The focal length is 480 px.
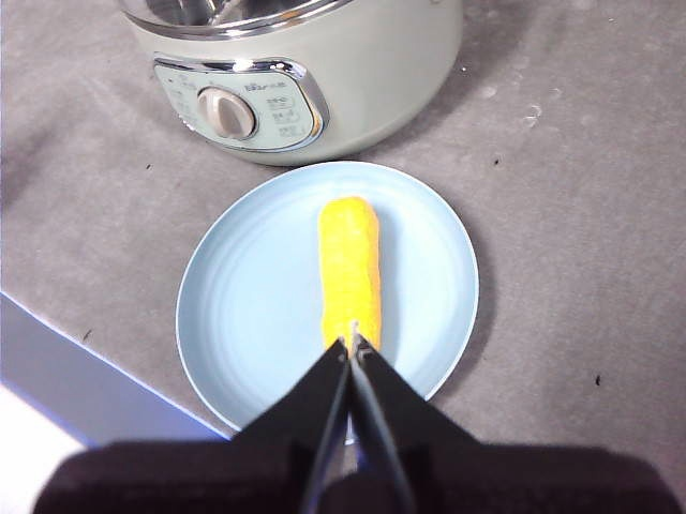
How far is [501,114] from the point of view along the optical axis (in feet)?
1.253

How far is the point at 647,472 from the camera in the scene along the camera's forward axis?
5.6 cm

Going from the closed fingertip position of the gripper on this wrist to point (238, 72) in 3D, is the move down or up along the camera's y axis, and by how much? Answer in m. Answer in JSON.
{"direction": "up", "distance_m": 0.137}

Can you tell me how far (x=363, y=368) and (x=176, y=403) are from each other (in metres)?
0.255

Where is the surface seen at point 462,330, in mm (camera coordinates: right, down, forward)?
(66, 45, 288)

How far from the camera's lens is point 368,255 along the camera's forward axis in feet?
1.001

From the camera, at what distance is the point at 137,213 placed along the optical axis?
41.2 cm

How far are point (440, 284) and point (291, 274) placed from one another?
106 millimetres

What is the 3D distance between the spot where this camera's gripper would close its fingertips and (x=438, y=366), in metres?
0.164

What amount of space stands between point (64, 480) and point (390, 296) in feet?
0.899

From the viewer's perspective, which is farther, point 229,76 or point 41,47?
point 41,47

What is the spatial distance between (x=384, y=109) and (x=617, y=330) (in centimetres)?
20.7

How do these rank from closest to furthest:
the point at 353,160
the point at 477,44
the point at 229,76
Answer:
1. the point at 229,76
2. the point at 353,160
3. the point at 477,44

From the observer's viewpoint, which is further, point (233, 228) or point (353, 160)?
point (353, 160)

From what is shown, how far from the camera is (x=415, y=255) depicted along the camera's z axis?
1.085 ft

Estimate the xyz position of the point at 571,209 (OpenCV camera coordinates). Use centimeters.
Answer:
(14.9, -3.2, 32.9)

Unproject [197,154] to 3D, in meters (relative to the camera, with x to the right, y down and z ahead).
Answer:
(-0.137, -0.090, 0.432)

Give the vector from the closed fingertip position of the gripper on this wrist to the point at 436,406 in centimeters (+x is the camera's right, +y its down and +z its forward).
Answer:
(5.0, 6.3, 15.2)

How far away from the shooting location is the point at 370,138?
36.2cm

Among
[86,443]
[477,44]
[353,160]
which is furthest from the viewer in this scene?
[477,44]

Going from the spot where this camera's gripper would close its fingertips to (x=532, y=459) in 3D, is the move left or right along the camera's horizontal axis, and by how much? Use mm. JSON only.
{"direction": "right", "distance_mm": 21}

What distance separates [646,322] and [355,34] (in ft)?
0.794

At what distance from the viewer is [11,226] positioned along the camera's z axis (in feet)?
1.432

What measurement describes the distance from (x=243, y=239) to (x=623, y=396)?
0.265m

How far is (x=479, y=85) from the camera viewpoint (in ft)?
1.316

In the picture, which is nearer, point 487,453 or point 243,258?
point 487,453

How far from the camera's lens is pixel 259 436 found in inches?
3.13
